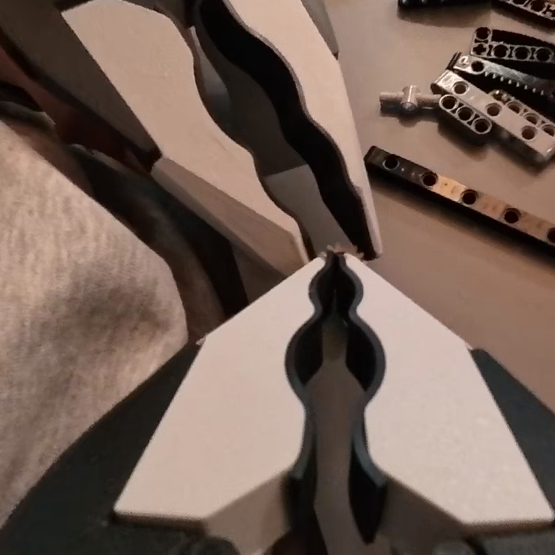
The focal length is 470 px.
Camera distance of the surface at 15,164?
12.8 centimeters
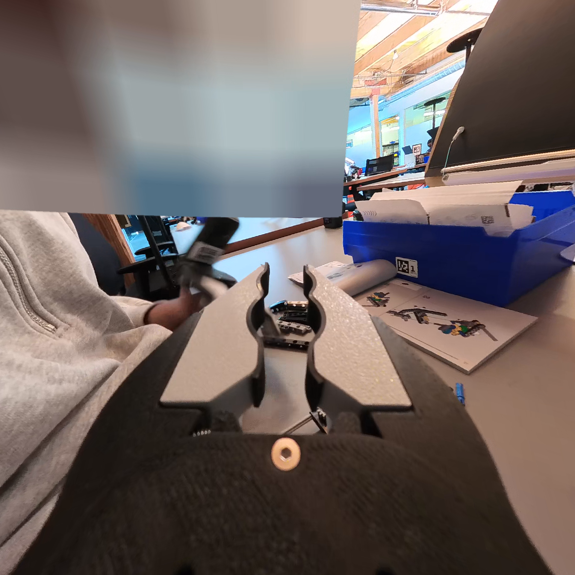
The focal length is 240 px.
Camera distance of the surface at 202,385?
6.7 centimeters
